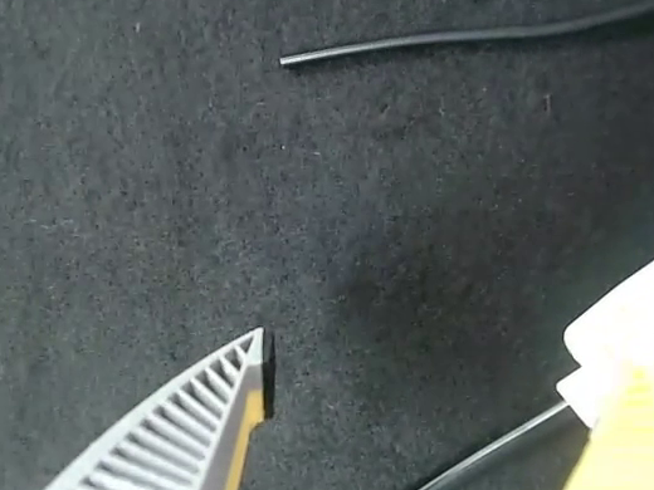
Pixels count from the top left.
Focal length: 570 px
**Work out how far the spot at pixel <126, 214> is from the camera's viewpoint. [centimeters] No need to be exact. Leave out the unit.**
16

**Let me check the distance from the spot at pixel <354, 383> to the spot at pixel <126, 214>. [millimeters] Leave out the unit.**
80

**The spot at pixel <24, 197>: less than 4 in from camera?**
no

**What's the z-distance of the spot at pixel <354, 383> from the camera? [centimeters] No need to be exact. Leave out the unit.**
15

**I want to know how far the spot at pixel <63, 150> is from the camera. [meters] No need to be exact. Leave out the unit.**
0.17

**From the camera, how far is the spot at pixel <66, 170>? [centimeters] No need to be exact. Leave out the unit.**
17

